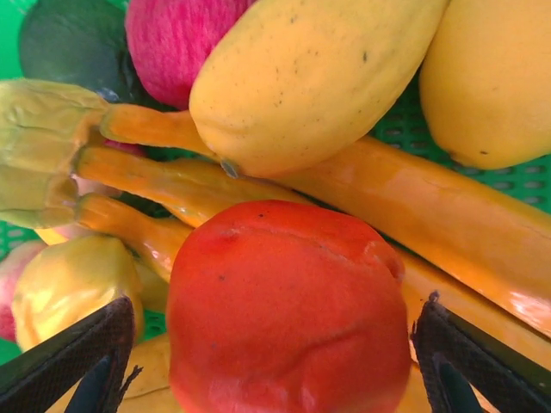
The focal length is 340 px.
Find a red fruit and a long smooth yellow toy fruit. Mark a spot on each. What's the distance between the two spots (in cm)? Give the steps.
Red fruit: at (286, 309), depth: about 7.5 cm
Long smooth yellow toy fruit: at (477, 232), depth: about 11.2 cm
Offset in the image plane: about 6.6 cm
Depth offset = 11.2 - 7.5 = 3.7 cm
Straight-line distance = sqrt(offset in the image plane^2 + depth offset^2) = sqrt(6.6^2 + 3.7^2) = 7.6 cm
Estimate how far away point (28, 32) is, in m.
0.15
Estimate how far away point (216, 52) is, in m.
0.10
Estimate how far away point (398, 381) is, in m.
0.08
